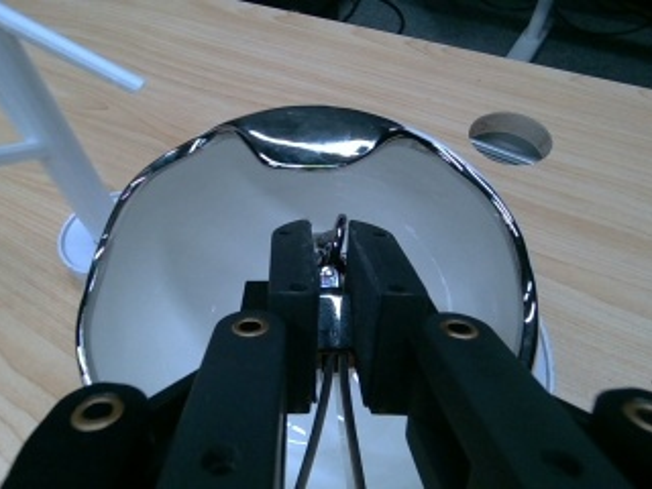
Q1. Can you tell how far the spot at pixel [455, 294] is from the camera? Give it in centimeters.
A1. 15.5 centimeters.

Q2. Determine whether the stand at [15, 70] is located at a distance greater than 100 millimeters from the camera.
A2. Yes.

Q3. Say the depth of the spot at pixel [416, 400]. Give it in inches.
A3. 3.1 inches.

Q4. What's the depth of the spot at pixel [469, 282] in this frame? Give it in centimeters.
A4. 14.8 centimeters.

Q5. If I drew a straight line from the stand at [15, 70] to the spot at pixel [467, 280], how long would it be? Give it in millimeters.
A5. 177 millimeters.

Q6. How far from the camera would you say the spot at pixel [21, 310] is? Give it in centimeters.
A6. 22.6 centimeters.

